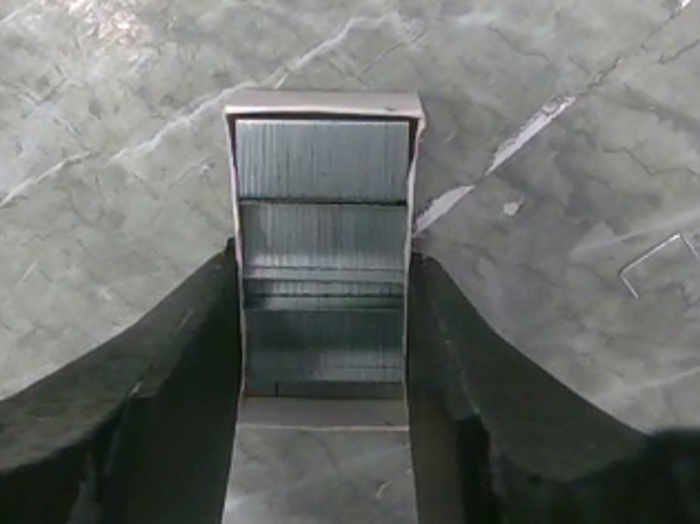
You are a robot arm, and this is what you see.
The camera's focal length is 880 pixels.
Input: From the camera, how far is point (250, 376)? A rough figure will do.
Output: Roughly 15 centimetres
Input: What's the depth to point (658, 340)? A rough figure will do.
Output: Roughly 16 centimetres
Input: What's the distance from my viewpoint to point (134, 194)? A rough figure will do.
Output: Roughly 15 centimetres
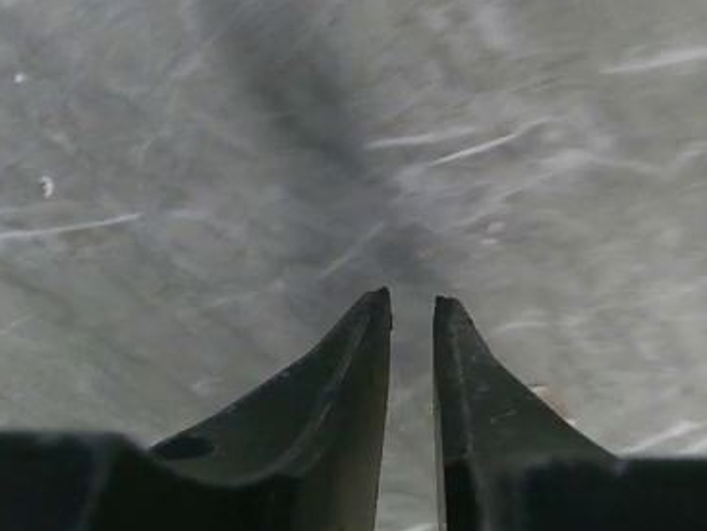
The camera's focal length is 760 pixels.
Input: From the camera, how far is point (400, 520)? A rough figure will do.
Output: Roughly 23 centimetres
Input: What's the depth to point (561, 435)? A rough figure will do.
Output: Roughly 8 centimetres
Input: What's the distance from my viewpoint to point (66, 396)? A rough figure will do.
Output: Roughly 18 centimetres
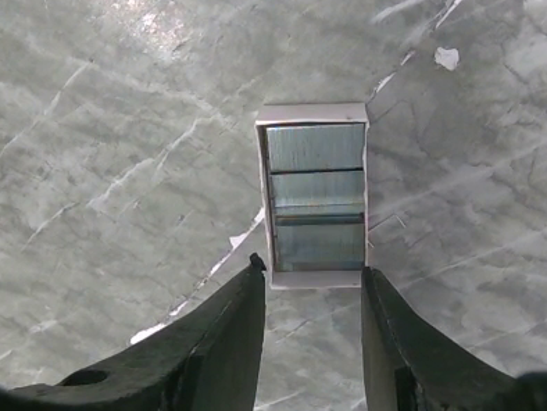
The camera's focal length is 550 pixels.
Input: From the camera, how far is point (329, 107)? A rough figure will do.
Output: Roughly 15 centimetres
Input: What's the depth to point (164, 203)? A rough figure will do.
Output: Roughly 17 centimetres
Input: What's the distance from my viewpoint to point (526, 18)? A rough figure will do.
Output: Roughly 14 centimetres
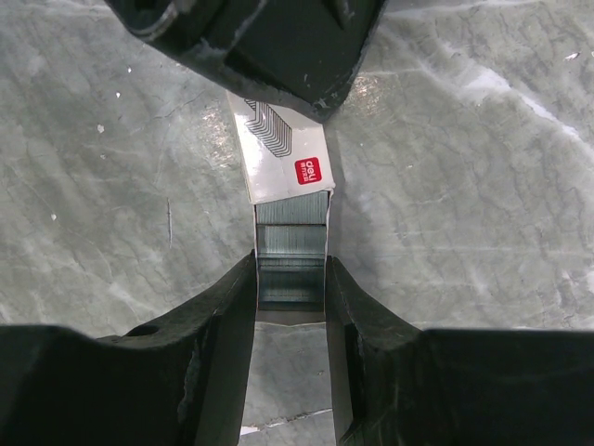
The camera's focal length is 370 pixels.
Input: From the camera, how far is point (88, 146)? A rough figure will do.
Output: Roughly 15 centimetres
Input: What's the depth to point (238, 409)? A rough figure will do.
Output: Roughly 10 centimetres
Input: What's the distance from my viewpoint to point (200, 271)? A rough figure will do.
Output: Roughly 16 centimetres
